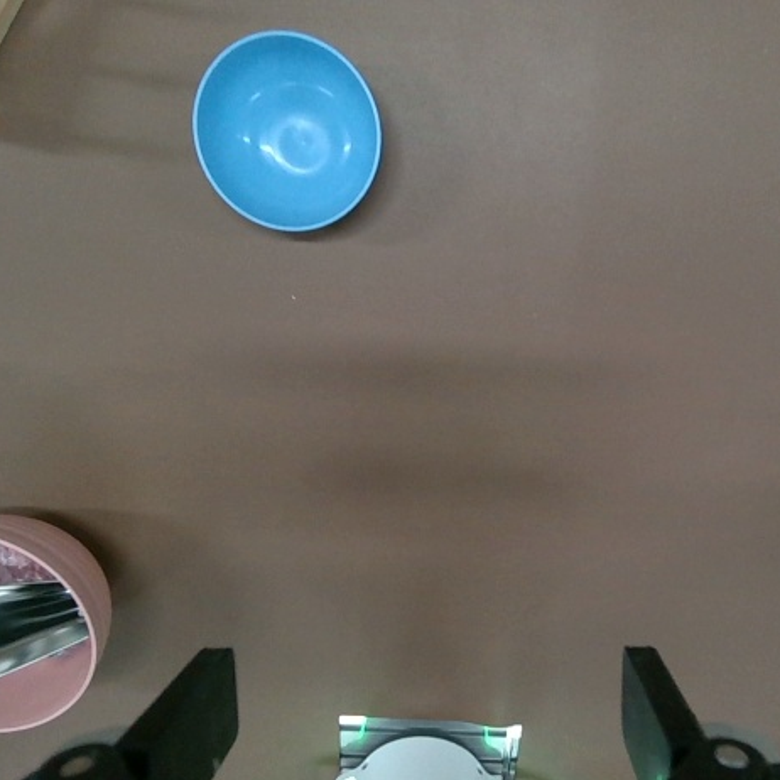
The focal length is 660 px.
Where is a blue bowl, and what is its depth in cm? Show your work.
Location: (286, 110)
Opposite edges: (221, 196), (351, 66)
Span in pixels = √((351 - 221)² + (196 - 66)²) = 184 px
Actual span ≈ 13.4 cm
Distance = focal length · actual span / span in pixels = 660 · 13.4 / 184 = 48.1 cm
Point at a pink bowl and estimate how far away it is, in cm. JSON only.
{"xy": [34, 693], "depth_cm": 59.0}
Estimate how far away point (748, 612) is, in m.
0.660
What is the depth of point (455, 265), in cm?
55.0
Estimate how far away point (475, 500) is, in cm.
61.4
